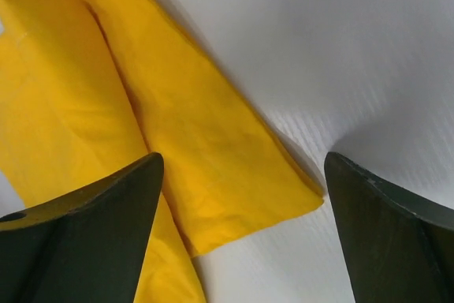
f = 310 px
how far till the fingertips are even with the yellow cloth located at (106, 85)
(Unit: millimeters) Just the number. 46
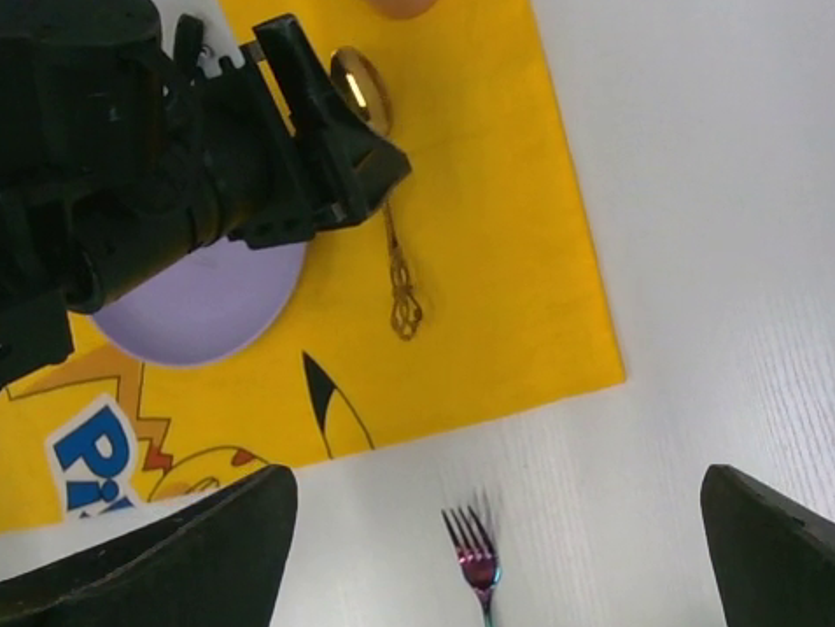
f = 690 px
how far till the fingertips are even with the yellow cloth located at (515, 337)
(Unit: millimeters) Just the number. 238
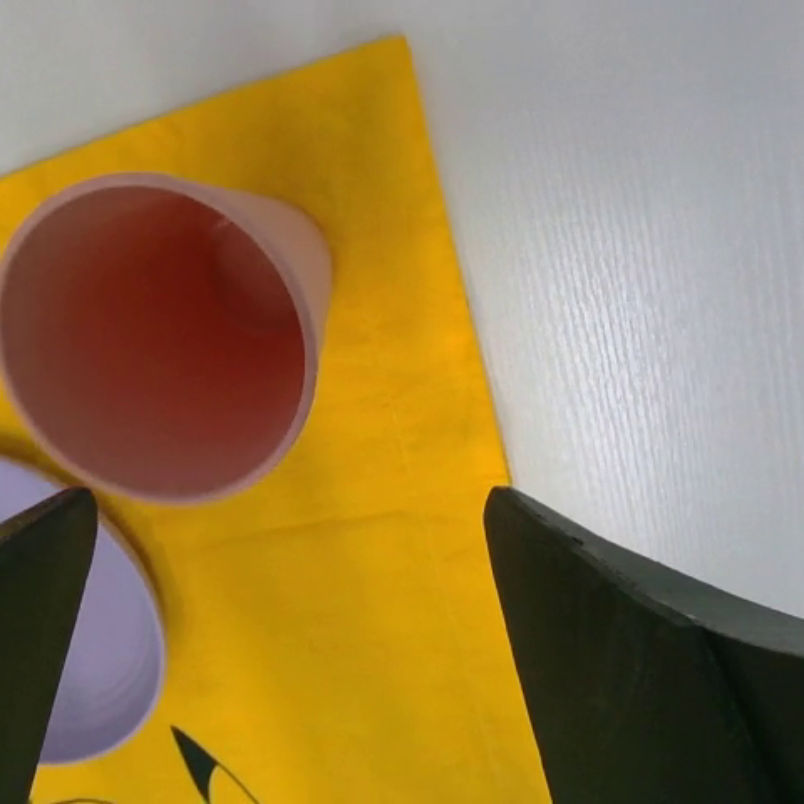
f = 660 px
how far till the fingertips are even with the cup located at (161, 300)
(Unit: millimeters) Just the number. 109
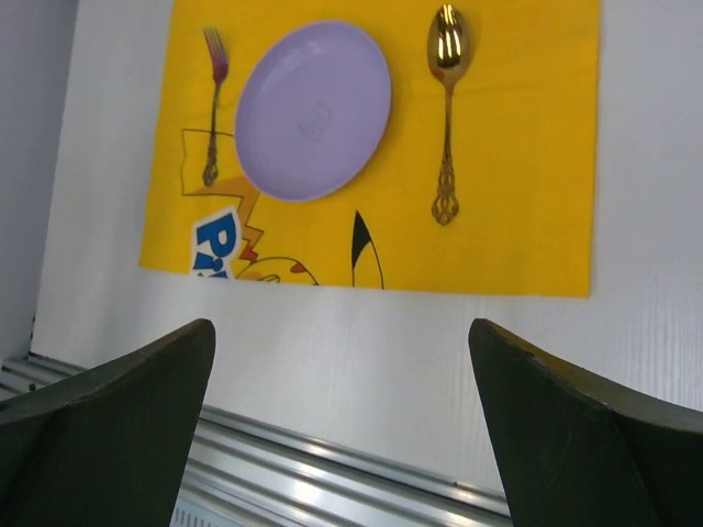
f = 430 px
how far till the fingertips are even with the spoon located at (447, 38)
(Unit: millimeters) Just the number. 337
